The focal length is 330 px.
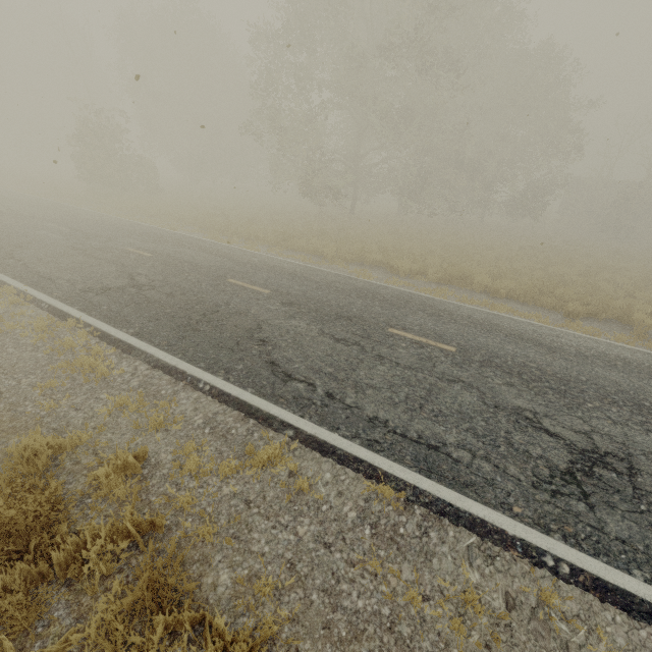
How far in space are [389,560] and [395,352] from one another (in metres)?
3.87

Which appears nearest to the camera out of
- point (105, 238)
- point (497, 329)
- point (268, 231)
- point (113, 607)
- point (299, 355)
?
point (113, 607)

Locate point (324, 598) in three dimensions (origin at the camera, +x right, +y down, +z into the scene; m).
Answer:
(-0.01, 2.46, 2.95)

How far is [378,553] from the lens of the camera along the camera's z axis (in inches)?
131

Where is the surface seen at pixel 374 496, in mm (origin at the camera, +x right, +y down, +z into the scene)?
(575, 2029, 3877)

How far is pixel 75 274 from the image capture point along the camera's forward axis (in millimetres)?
8898

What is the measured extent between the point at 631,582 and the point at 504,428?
6.55 feet

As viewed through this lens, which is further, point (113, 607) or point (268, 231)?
point (268, 231)

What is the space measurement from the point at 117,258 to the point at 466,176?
25.8 metres

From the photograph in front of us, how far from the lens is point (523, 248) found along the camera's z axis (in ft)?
64.9

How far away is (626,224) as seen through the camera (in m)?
28.2

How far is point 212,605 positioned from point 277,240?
14175 millimetres

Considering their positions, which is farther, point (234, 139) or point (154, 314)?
point (234, 139)

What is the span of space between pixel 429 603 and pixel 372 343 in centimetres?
444

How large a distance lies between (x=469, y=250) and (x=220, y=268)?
13499 millimetres

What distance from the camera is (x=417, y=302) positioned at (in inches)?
380

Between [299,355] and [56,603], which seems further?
[299,355]

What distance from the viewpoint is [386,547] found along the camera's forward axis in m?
3.39

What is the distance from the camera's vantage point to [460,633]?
9.21ft

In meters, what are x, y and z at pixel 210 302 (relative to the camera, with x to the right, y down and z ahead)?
(-2.84, -0.59, 8.02)

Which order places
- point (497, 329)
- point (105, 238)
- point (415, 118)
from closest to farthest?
point (497, 329), point (105, 238), point (415, 118)
